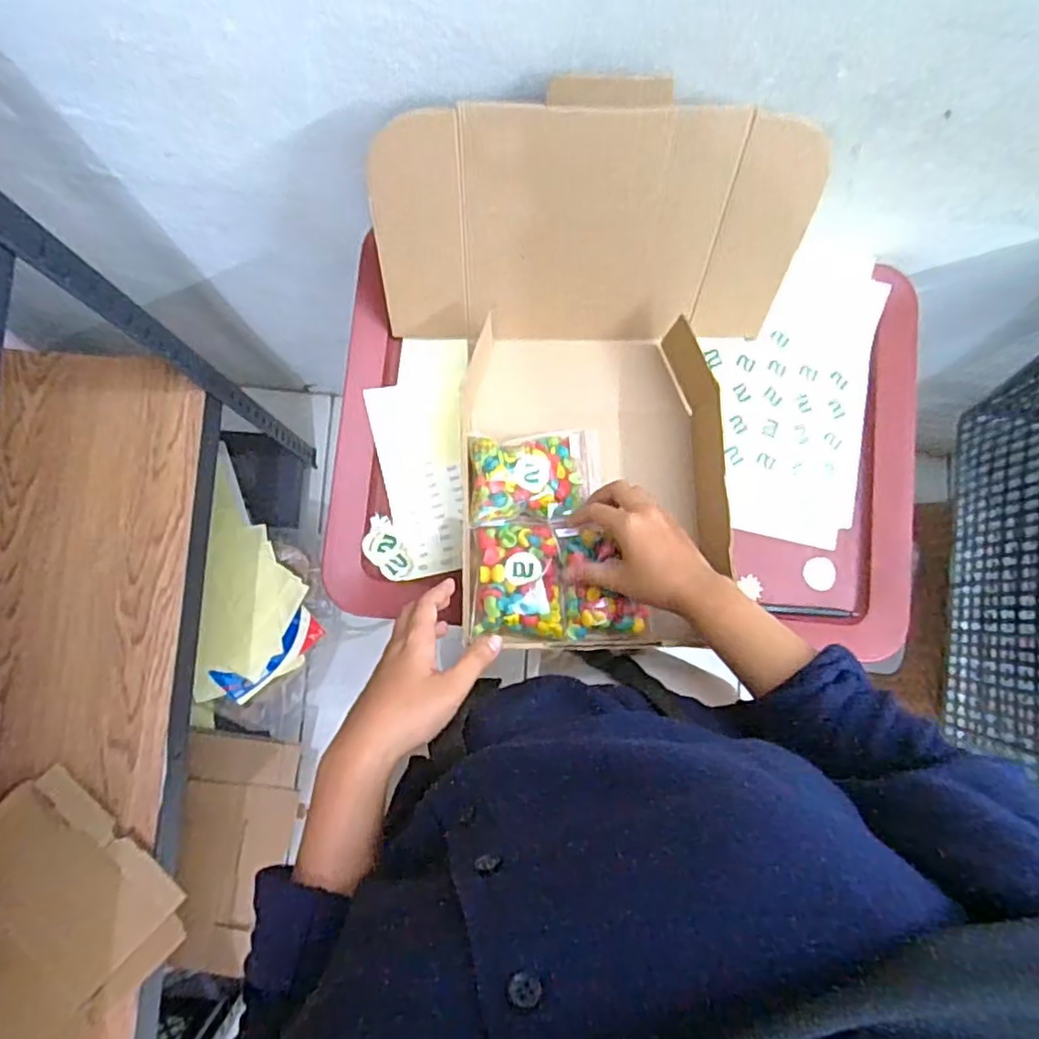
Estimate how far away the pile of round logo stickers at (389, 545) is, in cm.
58.3
